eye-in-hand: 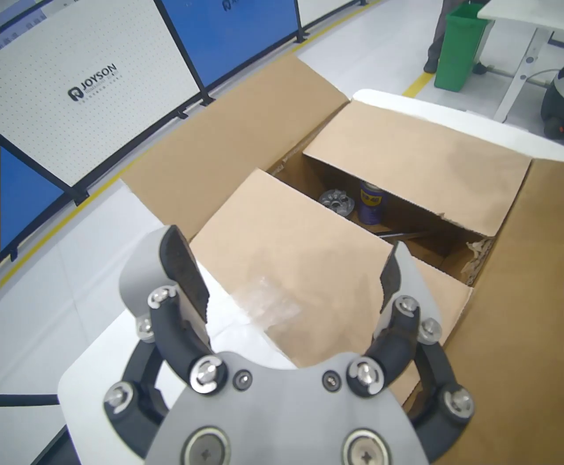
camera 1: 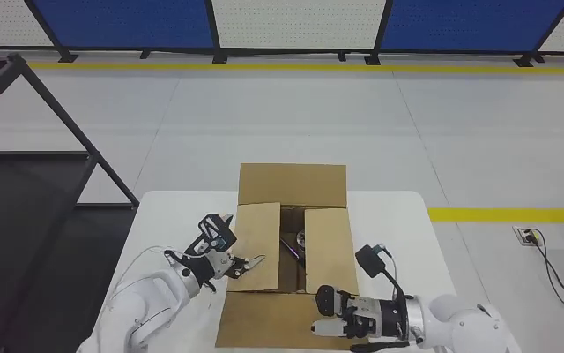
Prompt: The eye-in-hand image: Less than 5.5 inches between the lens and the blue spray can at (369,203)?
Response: No.

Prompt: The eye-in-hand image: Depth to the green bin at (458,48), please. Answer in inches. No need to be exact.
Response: 47 inches.

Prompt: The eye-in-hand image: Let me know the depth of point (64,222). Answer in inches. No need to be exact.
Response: 64 inches.

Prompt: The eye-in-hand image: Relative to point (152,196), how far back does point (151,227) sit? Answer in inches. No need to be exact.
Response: 45 inches.

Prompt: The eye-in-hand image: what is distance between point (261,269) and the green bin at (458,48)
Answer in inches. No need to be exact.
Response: 76 inches.

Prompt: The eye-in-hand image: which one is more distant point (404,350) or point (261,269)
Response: Point (261,269).

